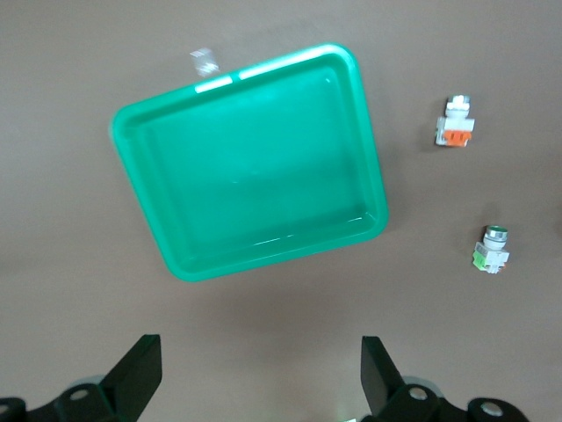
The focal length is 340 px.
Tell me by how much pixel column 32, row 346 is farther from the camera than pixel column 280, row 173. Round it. The distance from the camera to pixel column 32, row 346 exceeds that to pixel column 280, row 173 by 5 inches.
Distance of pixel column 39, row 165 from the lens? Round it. The camera is separated from pixel column 39, row 165 by 19 inches.
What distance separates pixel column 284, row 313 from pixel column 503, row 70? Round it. Taking depth into account, pixel column 284, row 313 and pixel column 503, row 70 are 18 inches apart.
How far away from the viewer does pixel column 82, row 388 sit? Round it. The image puts pixel column 82, row 388 at a depth of 4 inches.
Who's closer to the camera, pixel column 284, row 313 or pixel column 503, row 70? Out of pixel column 284, row 313 and pixel column 503, row 70, closest to the camera is pixel column 503, row 70.
